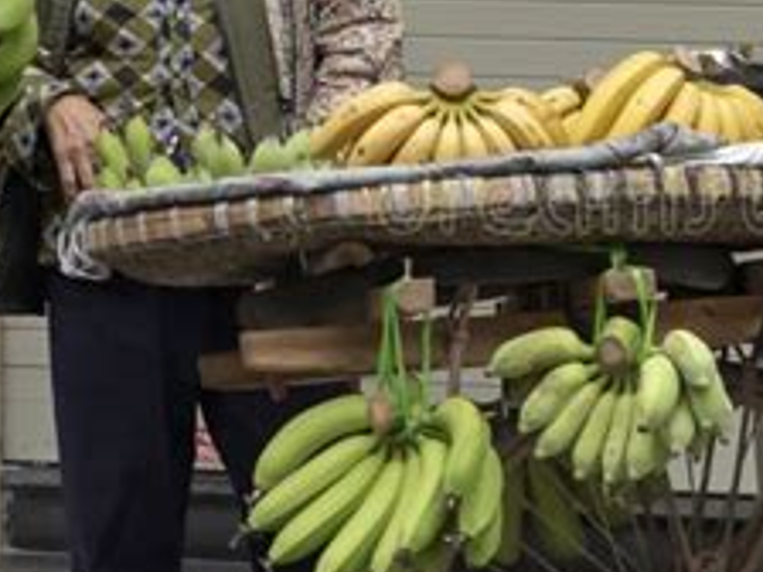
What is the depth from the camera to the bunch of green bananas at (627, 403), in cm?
610.9
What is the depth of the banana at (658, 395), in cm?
604.7
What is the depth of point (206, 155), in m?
6.543
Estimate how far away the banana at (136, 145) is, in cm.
663.3
